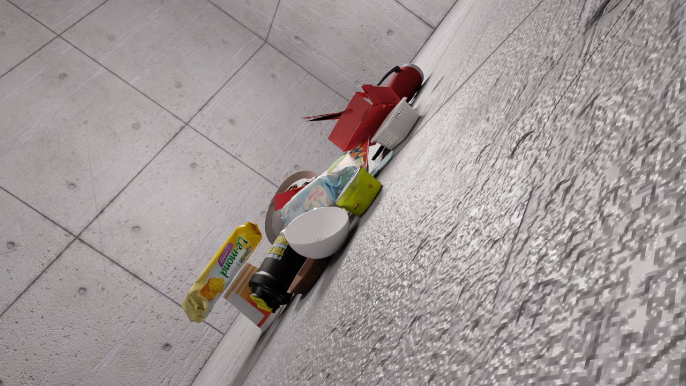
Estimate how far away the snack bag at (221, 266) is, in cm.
113.8
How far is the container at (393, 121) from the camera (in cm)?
104.8
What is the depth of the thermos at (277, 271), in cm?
106.2
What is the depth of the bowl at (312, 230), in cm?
85.1
